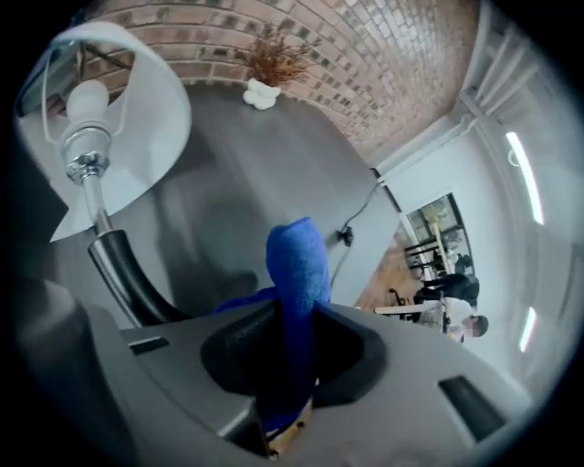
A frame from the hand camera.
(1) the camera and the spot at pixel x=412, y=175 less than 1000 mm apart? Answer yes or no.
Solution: no
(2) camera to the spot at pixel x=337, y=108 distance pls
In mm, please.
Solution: 725 mm or so.
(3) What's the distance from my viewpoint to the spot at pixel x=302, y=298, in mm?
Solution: 95 mm from the camera.
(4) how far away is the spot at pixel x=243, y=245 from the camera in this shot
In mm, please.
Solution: Approximately 199 mm.
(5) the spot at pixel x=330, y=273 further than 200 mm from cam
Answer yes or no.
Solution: yes
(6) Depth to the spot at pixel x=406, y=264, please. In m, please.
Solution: Close to 2.199 m.
